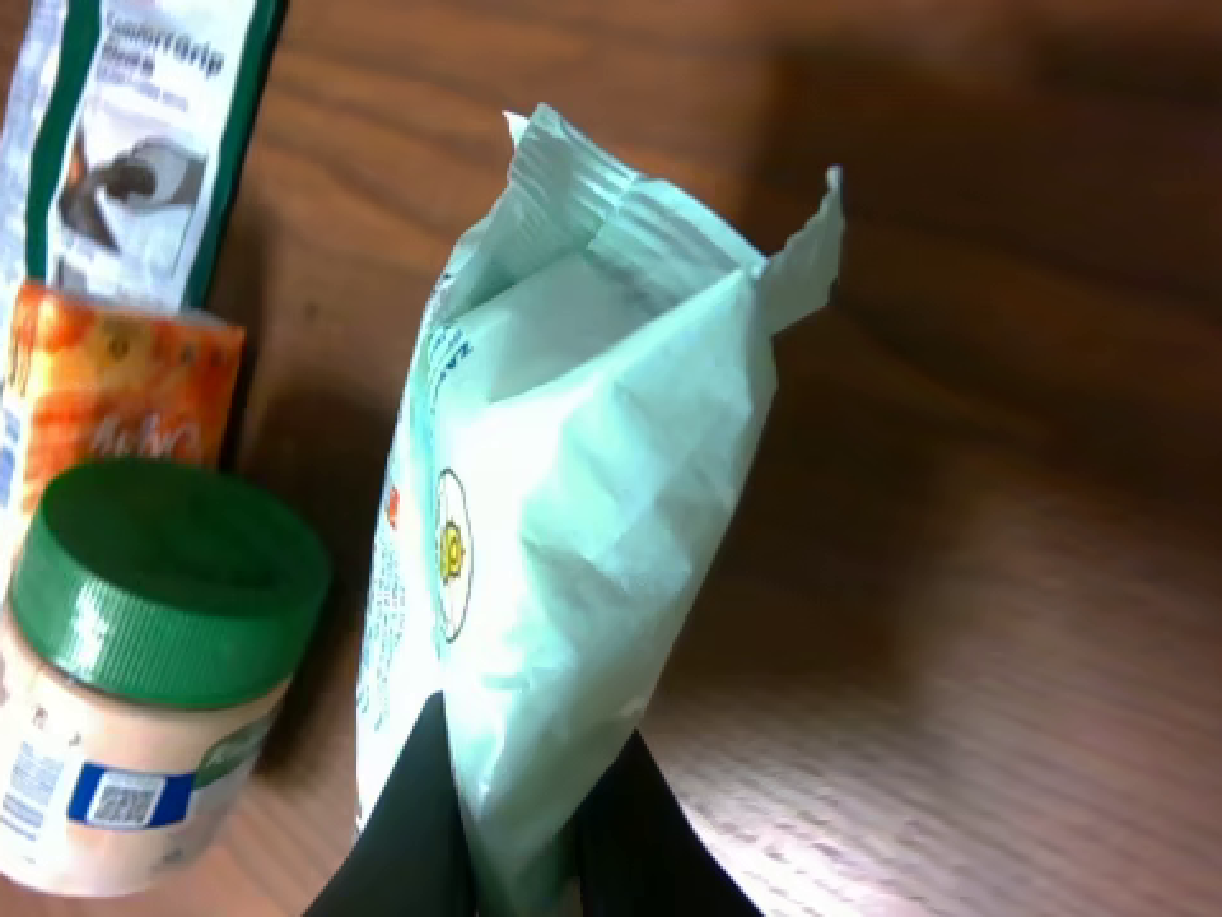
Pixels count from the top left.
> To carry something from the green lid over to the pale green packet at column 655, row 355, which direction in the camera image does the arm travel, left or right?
Right
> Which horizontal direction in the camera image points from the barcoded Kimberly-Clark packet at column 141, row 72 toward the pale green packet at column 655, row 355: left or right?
Right
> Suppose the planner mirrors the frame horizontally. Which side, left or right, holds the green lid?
Right
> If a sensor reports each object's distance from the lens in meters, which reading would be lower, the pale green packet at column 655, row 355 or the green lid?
The pale green packet
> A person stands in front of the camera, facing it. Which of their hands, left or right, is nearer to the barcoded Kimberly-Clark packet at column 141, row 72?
Right
